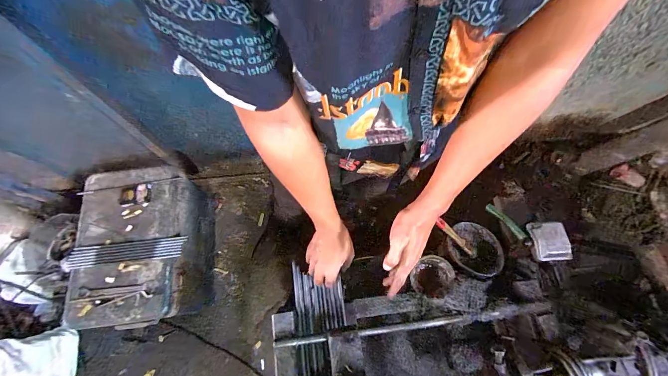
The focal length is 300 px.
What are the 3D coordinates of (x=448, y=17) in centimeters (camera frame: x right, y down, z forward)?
(9.2, -13.7, 24.3)

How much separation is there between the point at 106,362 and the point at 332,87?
155.2 cm

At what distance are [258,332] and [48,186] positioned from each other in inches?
38.88

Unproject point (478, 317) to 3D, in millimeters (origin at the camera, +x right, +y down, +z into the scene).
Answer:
(269, 240, 559)

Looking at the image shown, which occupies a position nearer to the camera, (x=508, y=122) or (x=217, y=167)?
(x=508, y=122)

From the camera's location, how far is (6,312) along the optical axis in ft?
3.806

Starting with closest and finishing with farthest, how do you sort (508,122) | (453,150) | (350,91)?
(350,91) → (508,122) → (453,150)

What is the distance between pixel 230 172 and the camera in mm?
1324

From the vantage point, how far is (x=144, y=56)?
762 millimetres

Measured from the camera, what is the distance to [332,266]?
1.832ft

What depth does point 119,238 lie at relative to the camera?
3.161 ft

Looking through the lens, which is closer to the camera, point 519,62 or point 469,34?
point 469,34

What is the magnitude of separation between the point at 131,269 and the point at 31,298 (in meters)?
0.453

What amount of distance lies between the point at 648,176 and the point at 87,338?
2.529 meters

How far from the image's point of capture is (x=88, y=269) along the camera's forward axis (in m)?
0.915

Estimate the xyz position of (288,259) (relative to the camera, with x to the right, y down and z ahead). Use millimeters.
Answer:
(-204, 321, 1360)

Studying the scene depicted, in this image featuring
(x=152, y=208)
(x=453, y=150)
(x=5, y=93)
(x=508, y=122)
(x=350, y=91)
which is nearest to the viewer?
(x=350, y=91)

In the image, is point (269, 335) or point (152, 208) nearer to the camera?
point (152, 208)

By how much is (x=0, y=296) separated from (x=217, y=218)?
0.846 metres

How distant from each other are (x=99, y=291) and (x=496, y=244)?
3.577 ft

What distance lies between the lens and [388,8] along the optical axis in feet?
0.745

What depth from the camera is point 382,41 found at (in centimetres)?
25.8

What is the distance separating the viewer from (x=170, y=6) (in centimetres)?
21.8
